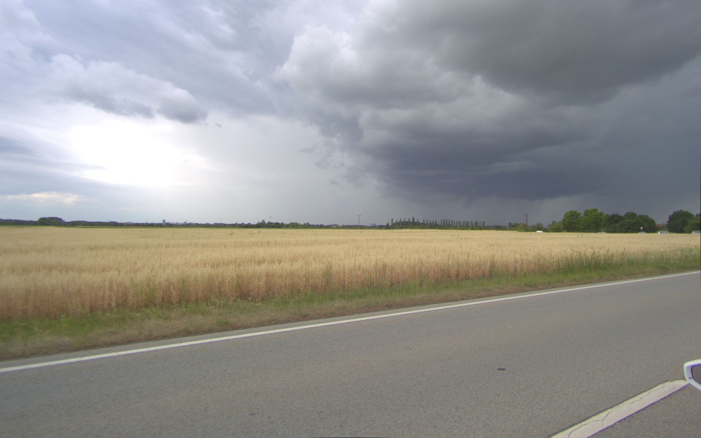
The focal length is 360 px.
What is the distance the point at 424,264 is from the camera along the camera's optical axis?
9887 mm

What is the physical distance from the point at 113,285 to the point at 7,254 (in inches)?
186

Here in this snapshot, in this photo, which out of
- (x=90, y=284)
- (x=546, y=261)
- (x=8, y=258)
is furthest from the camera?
(x=546, y=261)

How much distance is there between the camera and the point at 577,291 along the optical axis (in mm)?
8722

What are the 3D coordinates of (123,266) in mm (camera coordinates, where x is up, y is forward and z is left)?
(-903, 7491, 4794)

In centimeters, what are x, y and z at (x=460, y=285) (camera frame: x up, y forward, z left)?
(-150, 879, -263)

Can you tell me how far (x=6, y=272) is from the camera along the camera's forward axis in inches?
246

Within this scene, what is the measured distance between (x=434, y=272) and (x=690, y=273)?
9.68m

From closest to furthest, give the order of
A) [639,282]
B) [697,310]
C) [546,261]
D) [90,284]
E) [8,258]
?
[90,284]
[697,310]
[8,258]
[639,282]
[546,261]

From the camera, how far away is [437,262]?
10.00 m

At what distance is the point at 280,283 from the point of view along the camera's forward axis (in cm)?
774

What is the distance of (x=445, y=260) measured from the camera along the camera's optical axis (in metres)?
10.3

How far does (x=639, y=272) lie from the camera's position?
40.8ft

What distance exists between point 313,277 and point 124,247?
6.03m

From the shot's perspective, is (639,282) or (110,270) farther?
(639,282)

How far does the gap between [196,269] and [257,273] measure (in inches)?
47.0

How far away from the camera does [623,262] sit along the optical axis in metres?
14.0

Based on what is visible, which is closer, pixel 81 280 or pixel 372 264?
pixel 81 280

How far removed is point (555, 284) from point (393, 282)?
14.4ft

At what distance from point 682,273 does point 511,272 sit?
6456 millimetres

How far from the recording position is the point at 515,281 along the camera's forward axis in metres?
9.48

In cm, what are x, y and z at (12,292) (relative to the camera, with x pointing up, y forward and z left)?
(-106, 559, 530)

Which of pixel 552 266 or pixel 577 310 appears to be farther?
pixel 552 266
